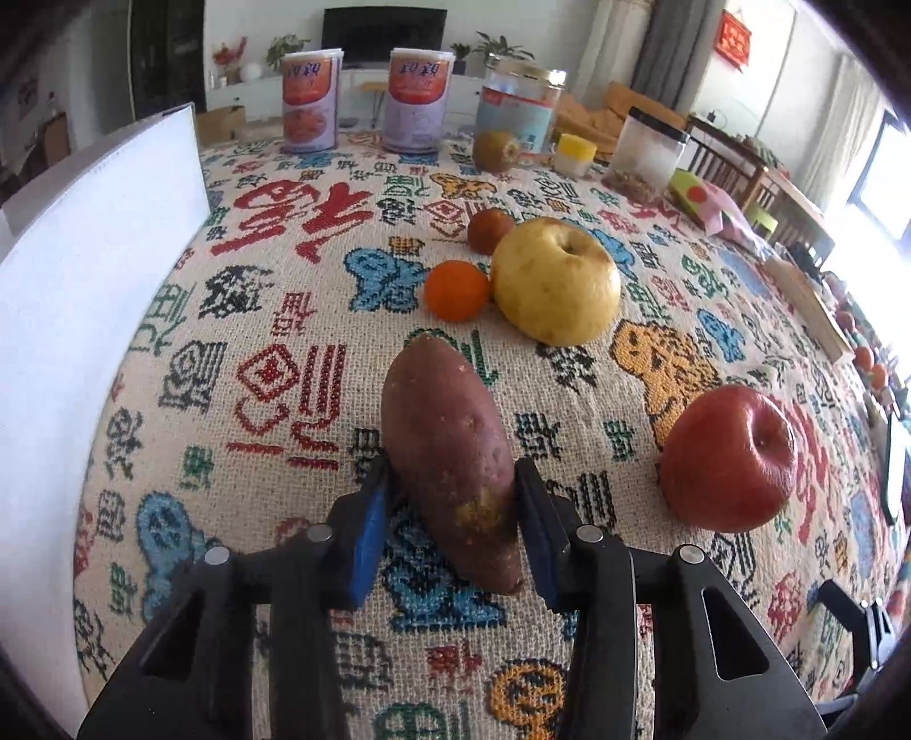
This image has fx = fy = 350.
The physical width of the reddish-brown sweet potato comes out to 38 millimetres.
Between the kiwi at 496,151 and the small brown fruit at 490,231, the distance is 156 millimetres.
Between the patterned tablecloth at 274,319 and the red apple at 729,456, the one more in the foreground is the red apple.
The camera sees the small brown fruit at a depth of 204 millimetres.
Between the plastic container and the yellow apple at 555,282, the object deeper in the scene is the plastic container.
